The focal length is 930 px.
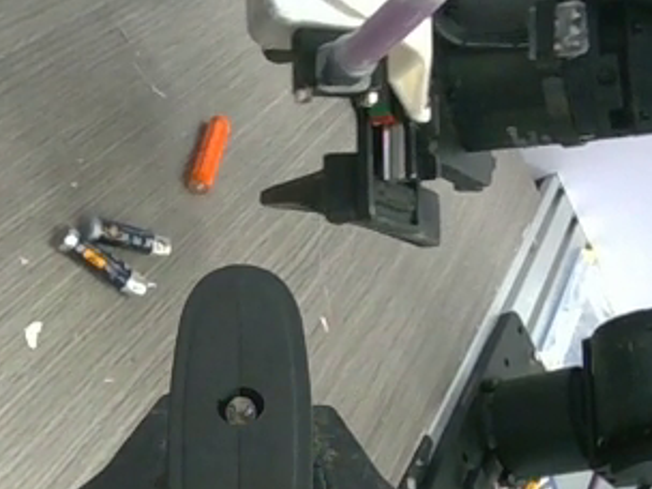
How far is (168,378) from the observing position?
0.38 metres

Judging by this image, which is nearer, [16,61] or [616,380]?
[16,61]

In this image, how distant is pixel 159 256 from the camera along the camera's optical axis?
1.277 ft

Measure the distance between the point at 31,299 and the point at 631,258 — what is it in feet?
2.04

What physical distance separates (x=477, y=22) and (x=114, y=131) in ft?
0.54

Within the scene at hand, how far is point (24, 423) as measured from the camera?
31.4 centimetres

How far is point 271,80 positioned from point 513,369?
0.863 feet

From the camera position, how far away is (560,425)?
543 mm

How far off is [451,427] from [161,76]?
0.867ft

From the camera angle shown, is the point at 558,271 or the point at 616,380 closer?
the point at 616,380

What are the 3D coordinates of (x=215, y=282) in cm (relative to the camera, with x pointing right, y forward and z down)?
(-1.2, 10.3, 0.4)

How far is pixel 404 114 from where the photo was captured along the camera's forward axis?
0.964ft

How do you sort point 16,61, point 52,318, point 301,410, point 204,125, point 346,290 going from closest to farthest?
point 301,410 < point 52,318 < point 16,61 < point 204,125 < point 346,290

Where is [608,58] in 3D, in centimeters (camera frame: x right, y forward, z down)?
(8.6, 29.5, -5.6)

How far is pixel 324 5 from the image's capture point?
9.57 inches

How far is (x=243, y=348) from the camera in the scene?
3.81 inches

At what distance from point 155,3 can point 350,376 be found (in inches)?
8.29

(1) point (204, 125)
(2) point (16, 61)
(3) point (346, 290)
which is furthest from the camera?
(3) point (346, 290)

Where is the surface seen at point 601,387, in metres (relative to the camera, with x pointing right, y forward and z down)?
(0.150, 0.516, 0.079)

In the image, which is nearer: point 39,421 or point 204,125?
point 39,421

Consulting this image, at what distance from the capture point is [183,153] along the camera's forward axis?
0.43m

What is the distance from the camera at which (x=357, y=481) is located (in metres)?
0.10
